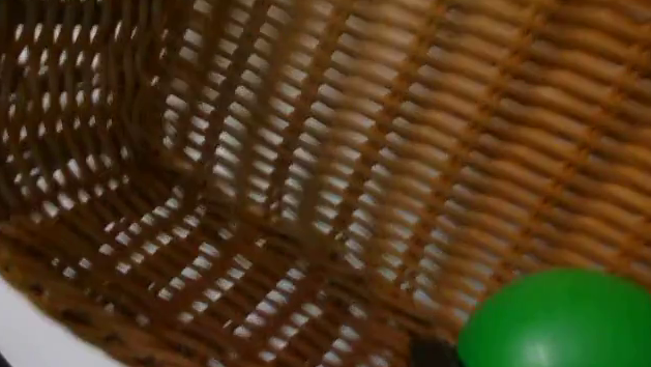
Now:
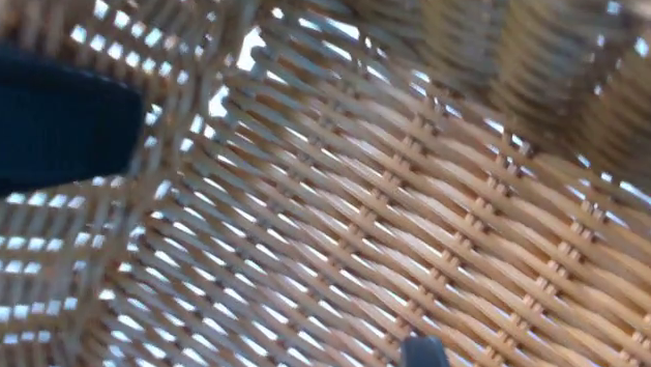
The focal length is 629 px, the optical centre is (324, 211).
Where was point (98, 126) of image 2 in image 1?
moved
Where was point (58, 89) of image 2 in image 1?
moved
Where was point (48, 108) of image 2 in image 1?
moved
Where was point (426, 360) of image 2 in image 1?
on the gripper
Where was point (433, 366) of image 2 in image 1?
on the gripper
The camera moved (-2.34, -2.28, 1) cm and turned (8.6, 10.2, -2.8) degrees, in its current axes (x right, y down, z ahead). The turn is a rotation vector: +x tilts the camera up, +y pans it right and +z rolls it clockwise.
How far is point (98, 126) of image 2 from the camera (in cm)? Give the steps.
Same point in image 1: it moved, so can't triangulate
Depth ≈ 16.3 cm
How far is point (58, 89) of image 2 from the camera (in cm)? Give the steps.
Same point in image 1: it moved, so can't triangulate
Depth ≈ 14.7 cm
